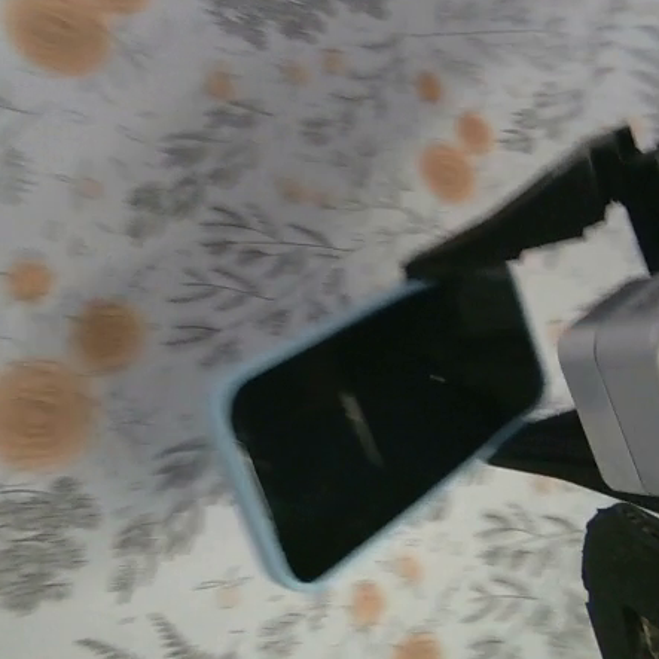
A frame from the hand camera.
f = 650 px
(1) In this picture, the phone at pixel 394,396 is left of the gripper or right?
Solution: Right
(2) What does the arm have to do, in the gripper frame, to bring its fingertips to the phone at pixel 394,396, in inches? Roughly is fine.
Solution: Right: 2 inches / down: 2 inches / forward: 5 inches
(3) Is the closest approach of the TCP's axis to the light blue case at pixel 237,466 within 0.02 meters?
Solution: No
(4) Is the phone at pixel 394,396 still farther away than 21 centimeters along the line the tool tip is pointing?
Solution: No
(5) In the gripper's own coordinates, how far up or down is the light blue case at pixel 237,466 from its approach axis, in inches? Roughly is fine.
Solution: Down: 2 inches
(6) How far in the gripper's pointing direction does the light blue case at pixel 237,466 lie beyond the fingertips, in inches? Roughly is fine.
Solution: About 3 inches
